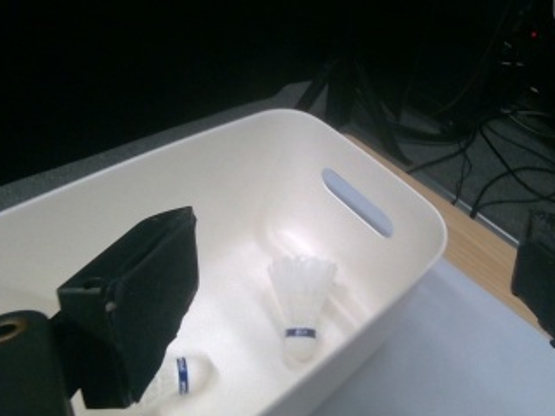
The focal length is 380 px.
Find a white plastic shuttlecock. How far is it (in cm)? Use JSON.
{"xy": [300, 273], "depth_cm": 36.7}
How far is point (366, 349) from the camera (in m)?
0.261
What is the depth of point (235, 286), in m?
0.359
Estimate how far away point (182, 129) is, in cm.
134.2
